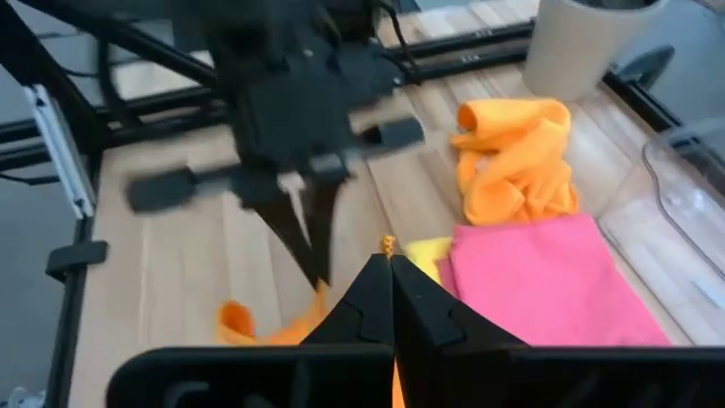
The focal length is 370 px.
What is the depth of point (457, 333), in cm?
6.3
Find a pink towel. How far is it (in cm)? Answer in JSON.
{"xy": [539, 281], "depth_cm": 33.9}
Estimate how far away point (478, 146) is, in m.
0.428
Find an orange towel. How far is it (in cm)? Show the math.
Location: (514, 171)
Edges: (458, 164), (562, 154)
Size in the image = sqrt((562 - 458)^2 + (164 - 154)^2) = 104 px
Actual size: about 11.4 cm
Depth = focal length * actual size / size in the image = 370 * 11.4 / 104 = 40.6 cm
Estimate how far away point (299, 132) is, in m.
0.213
